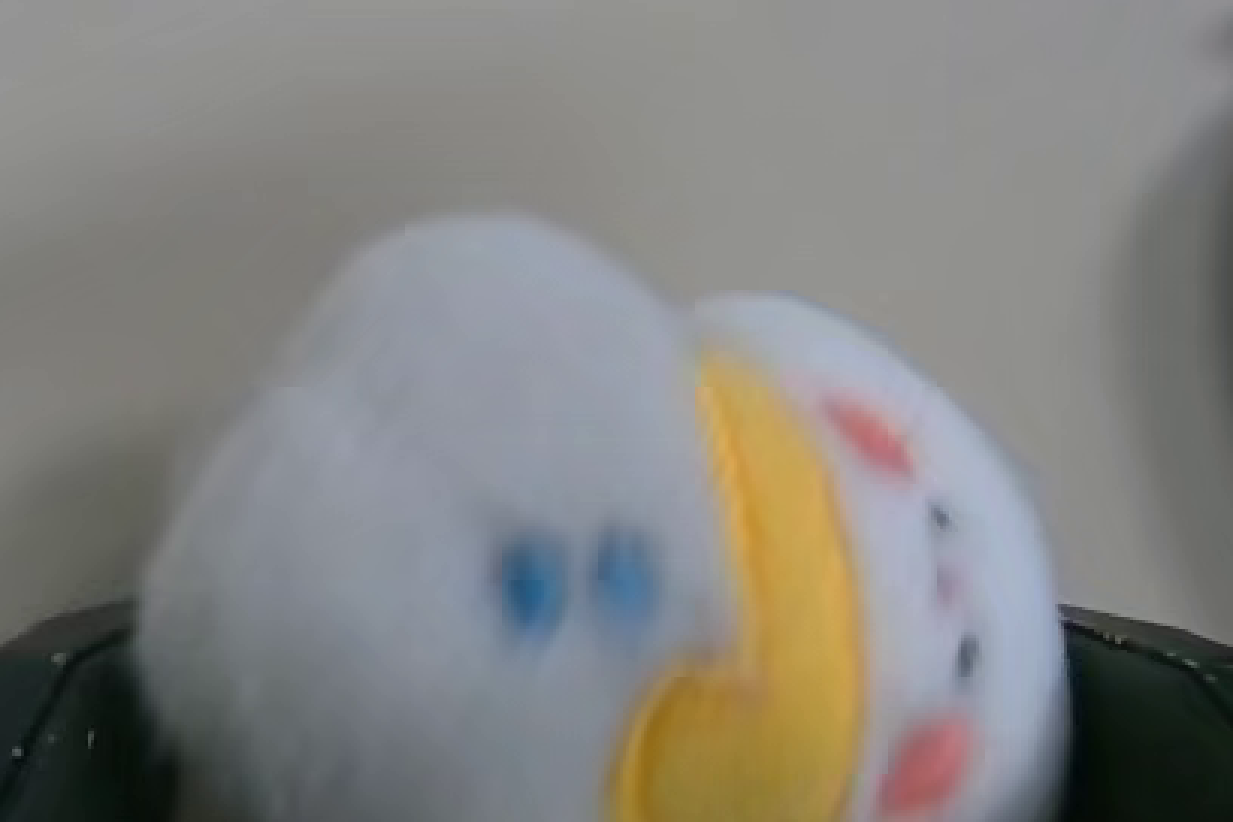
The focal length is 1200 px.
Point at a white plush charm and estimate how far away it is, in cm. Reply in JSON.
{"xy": [599, 624], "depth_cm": 7.0}
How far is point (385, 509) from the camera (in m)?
0.068
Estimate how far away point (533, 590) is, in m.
0.069
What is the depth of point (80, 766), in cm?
7.4
